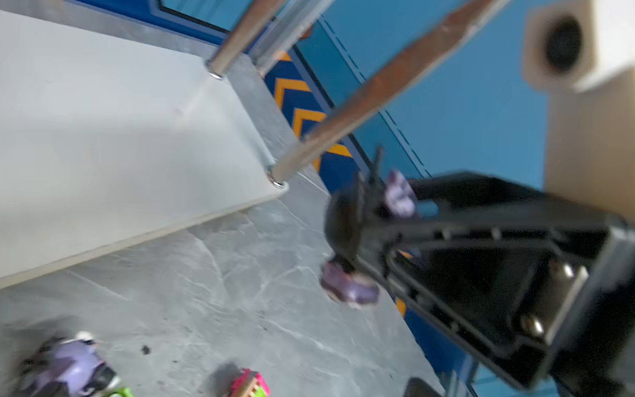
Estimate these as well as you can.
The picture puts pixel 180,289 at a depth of 12 in.
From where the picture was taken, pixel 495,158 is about 27 in away.
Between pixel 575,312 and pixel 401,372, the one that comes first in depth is pixel 575,312.
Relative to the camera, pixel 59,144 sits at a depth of 8 in.
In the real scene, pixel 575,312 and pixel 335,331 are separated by 15 in, point to point.
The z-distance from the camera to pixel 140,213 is 9 in.
